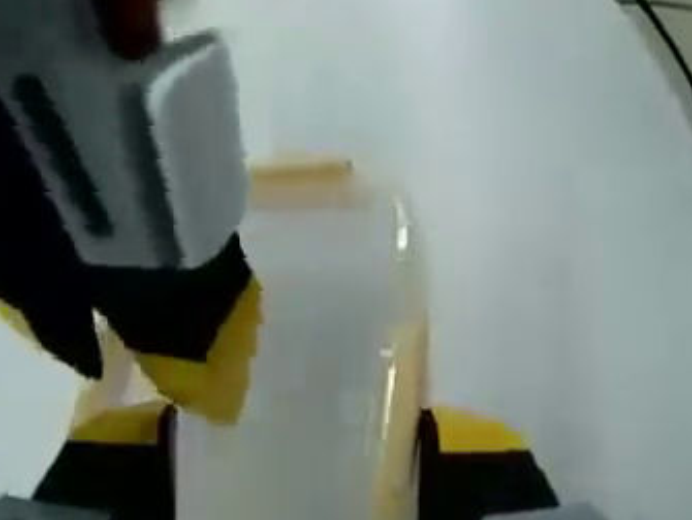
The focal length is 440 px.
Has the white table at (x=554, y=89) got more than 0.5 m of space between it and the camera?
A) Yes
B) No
B
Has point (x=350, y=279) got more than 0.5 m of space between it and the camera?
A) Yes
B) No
B
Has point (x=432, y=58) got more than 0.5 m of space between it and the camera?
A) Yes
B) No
B
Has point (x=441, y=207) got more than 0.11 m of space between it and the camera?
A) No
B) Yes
B
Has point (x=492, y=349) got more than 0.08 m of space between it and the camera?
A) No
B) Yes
B
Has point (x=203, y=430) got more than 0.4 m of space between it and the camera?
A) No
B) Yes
A
